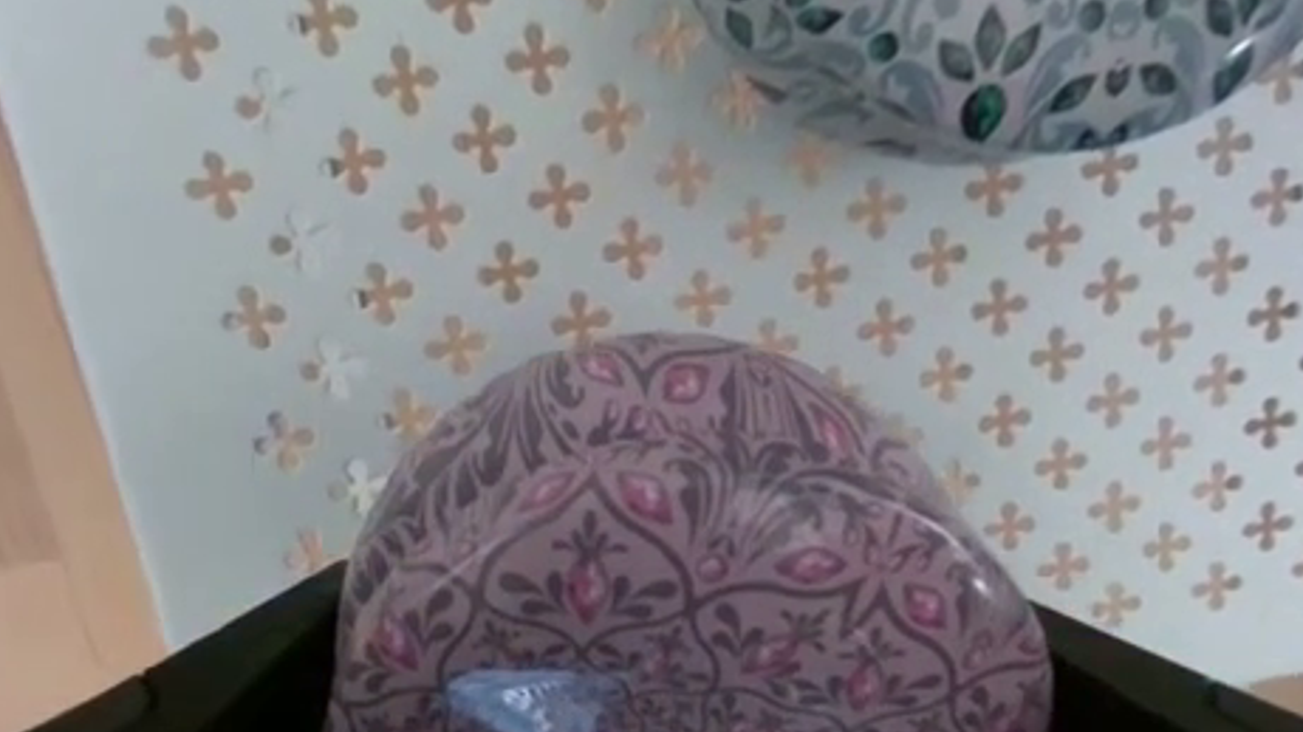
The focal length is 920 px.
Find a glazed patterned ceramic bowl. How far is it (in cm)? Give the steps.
Position in the image: (945, 52)
Endpoints: (736, 52), (1287, 52)
Apparent size = 1287 - 736 = 551 px
True size ≈ 4.8 cm
Depth = focal length × true size / apparent size = 920 × 4.8 / 551 = 8.0 cm
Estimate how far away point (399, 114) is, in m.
0.104
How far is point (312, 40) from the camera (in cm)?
10.2
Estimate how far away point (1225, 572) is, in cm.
13.4
